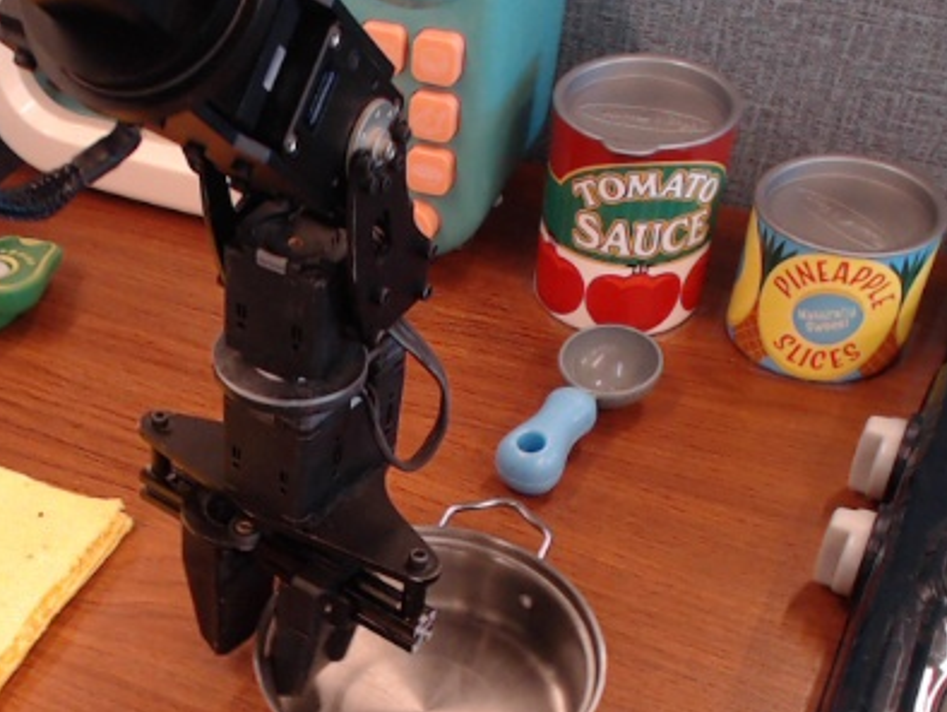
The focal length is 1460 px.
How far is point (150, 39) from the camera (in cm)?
24.5
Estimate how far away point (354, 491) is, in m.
0.406
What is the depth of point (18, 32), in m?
0.284
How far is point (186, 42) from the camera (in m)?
0.250
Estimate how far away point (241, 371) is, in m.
0.368
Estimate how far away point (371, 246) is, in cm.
33.9
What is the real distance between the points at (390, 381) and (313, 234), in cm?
5.6
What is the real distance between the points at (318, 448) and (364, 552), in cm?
3.0
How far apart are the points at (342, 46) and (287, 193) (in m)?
0.038
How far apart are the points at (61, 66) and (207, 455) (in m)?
0.167
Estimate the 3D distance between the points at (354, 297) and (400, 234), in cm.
2.0
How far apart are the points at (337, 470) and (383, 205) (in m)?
0.083
